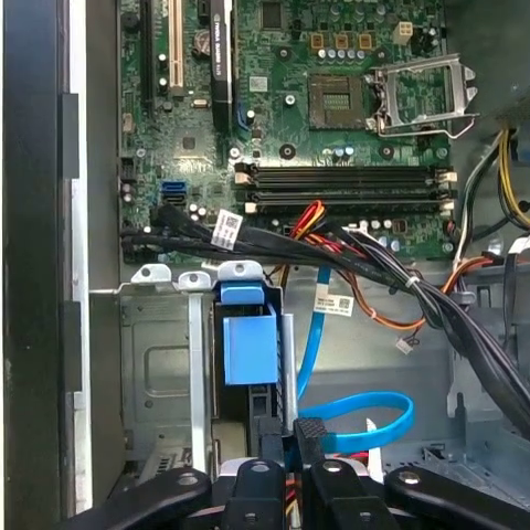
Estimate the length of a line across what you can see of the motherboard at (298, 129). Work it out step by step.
Physical span ≈ 23.4 cm
Opposite edges: (122, 129), (443, 129)
Span in pixels = 443 − 122 = 321 px
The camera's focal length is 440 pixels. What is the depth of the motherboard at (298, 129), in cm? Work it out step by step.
Depth = focal length × physical span / span in pixels = 440 × 23.4 / 321 = 32.1 cm
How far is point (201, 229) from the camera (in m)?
0.246
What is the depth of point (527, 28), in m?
0.257
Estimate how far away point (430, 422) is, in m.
0.335
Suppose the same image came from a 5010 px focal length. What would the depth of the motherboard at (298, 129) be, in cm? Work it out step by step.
Depth = focal length × physical span / span in pixels = 5010 × 23.4 / 321 = 365.2 cm
